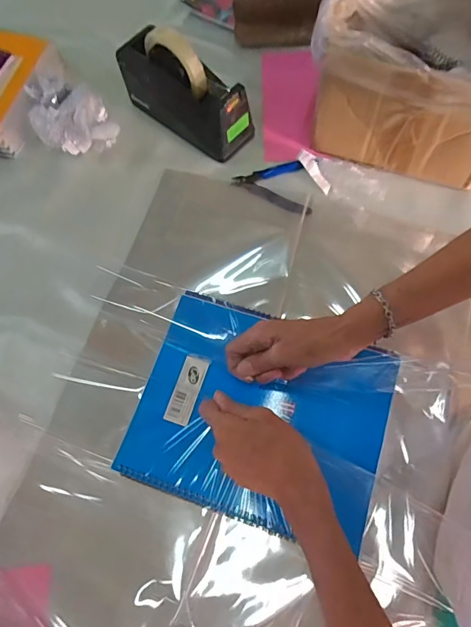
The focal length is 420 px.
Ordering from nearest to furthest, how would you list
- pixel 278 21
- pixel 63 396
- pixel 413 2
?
pixel 63 396
pixel 413 2
pixel 278 21

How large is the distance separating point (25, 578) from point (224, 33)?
80.6 centimetres

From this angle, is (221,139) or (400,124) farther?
(221,139)

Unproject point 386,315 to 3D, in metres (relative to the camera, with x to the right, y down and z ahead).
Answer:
(0.133, 0.002, 0.372)

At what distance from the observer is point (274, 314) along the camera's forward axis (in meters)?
0.547

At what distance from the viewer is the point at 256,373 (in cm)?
42.5

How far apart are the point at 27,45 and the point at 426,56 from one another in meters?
0.599

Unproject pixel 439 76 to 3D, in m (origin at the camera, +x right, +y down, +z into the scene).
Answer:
(0.210, -0.244, 0.434)

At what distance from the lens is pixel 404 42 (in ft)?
1.832

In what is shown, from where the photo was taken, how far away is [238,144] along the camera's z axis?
2.010ft

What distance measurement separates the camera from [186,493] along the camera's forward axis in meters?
0.410

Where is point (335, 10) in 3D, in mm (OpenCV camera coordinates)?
(113, -344, 479)

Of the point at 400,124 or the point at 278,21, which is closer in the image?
the point at 400,124

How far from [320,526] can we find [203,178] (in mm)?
472

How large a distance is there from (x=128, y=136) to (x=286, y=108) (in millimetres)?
241

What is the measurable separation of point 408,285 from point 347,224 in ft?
0.746

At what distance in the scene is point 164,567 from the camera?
44.4 centimetres

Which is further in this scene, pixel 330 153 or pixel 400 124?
pixel 330 153

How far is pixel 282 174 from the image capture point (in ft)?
1.947

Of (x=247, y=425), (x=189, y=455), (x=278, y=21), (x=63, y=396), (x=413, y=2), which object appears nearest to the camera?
(x=247, y=425)

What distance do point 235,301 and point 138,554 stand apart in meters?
0.312

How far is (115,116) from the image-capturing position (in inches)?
24.73

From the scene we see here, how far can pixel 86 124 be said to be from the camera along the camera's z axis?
569 mm
